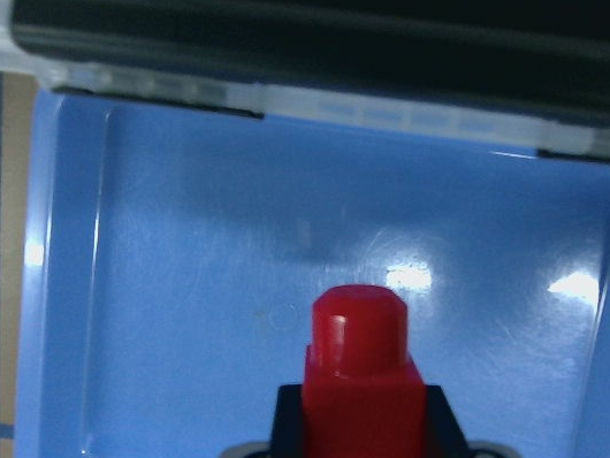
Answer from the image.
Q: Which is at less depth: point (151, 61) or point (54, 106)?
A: point (151, 61)
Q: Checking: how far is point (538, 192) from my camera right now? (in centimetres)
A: 28.0 cm
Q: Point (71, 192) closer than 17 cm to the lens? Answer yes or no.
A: no
